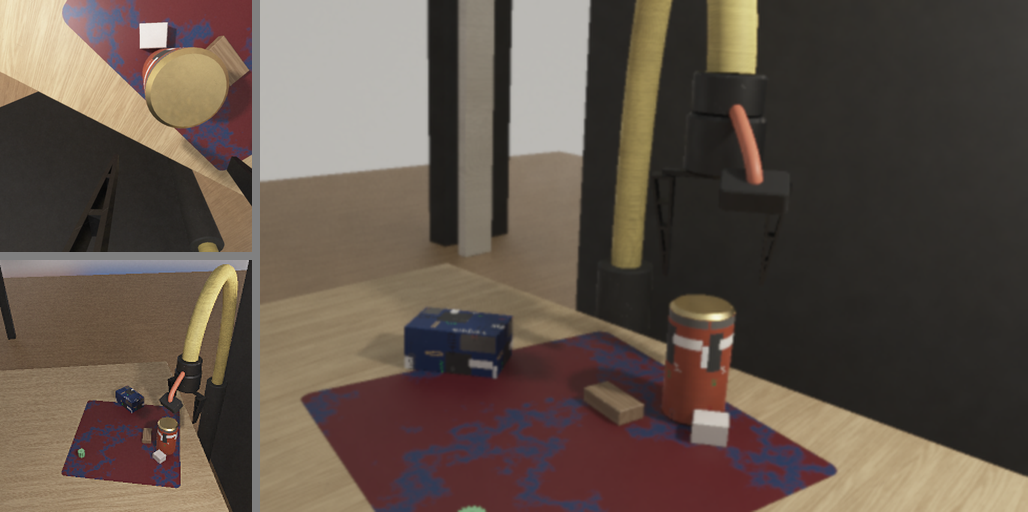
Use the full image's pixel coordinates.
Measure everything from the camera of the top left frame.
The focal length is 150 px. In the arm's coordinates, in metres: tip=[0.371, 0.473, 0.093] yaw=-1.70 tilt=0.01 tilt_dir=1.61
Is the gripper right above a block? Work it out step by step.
Block: at (153, 35)
Spot straight below the gripper: (157, 109)
Error right in the image ≈ -0.015 m
Error up in the image ≈ 0.108 m
Image right, in the arm's axes = (cos(yaw), sin(yaw)) = (cos(-1.70), sin(-1.70)) = (-0.129, -0.992)
Image up, in the arm's axes = (-sin(yaw), cos(yaw)) = (0.992, -0.129)
Move = error right · image right + error up · image up = -0.015 · (-0.129, -0.992) + 0.108 · (0.992, -0.129) = (0.109, 0.001) m
Target = tip + move = (0.371, 0.473) + (0.109, 0.001) = (0.480, 0.474) m
Distance to move = √(0.109² + 0.001²) = 0.109 m
Lined up (within 0.02 m)? 0.109 ≥ 0.02, so no
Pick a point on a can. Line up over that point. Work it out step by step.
Can: at (185, 86)
Spot straight below the gripper: (157, 109)
Error right in the image ≈ 0.002 m
Error up in the image ≈ 0.067 m
Image right, in the arm's axes = (cos(yaw), sin(yaw)) = (cos(-1.70), sin(-1.70)) = (-0.129, -0.992)
Image up, in the arm's axes = (-sin(yaw), cos(yaw)) = (0.992, -0.129)
Move = error right · image right + error up · image up = 0.002 · (-0.129, -0.992) + 0.067 · (0.992, -0.129) = (0.066, -0.011) m
Target = tip + move = (0.371, 0.473) + (0.066, -0.011) = (0.437, 0.462) m
Distance to move = √(0.066² + (-0.011)²) = 0.067 m
Already lined up (within 0.02 m)? 0.067 ≥ 0.02, so no
